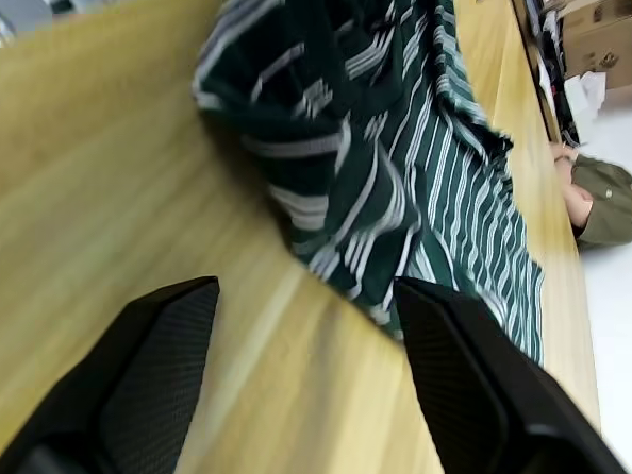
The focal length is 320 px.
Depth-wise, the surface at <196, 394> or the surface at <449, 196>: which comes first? surface at <196, 394>
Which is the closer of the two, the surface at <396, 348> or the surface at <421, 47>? surface at <396, 348>
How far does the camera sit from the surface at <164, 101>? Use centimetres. 9.8
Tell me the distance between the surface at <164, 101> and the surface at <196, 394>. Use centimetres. 8.5
